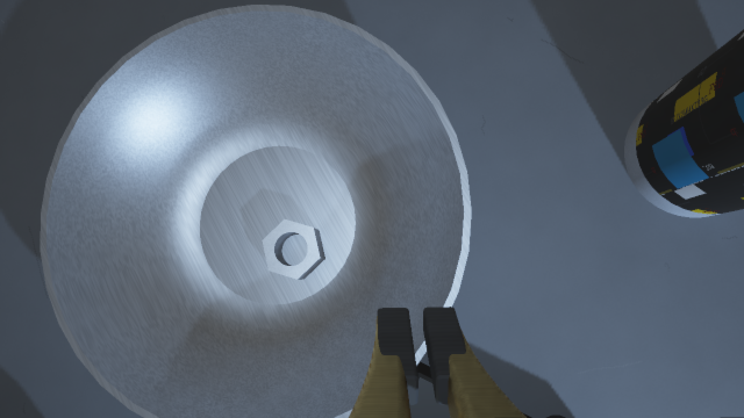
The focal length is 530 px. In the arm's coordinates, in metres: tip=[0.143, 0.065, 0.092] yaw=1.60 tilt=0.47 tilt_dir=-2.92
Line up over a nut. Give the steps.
Nut: at (278, 242)
Where the gripper would land: (421, 301)
Offset right in the picture ≈ -0.068 m
Offset up in the picture ≈ 0.029 m
Picture right, in the arm's axes = (cos(yaw), sin(yaw)) = (cos(1.60), sin(1.60)) = (-0.029, 1.000)
Picture up, in the arm's axes = (-sin(yaw), cos(yaw)) = (-1.000, -0.029)
Move = offset right × picture right + offset up × picture up = -0.068 × (-0.029, 1.000) + 0.029 × (-1.000, -0.029) = (-0.027, -0.069) m
New position = tip + move = (0.143, 0.065) + (-0.027, -0.069) = (0.116, -0.004) m
Length of the move = √((-0.027)² + (-0.069)²) = 0.074 m
Lined up already (within 0.02 m)? 0.074 ≥ 0.02, so no
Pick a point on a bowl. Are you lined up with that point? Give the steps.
Bowl: at (223, 178)
Where the gripper would land: (421, 301)
Offset right in the picture ≈ -0.100 m
Offset up in the picture ≈ 0.063 m
Picture right, in the arm's axes = (cos(yaw), sin(yaw)) = (cos(1.60), sin(1.60)) = (-0.029, 1.000)
Picture up, in the arm's axes = (-sin(yaw), cos(yaw)) = (-1.000, -0.029)
Move = offset right × picture right + offset up × picture up = -0.100 × (-0.029, 1.000) + 0.063 × (-1.000, -0.029) = (-0.060, -0.102) m
New position = tip + move = (0.143, 0.065) + (-0.060, -0.102) = (0.083, -0.037) m
Length of the move = √((-0.060)² + (-0.102)²) = 0.118 m
Lined up (within 0.02 m)? 0.118 ≥ 0.02, so no
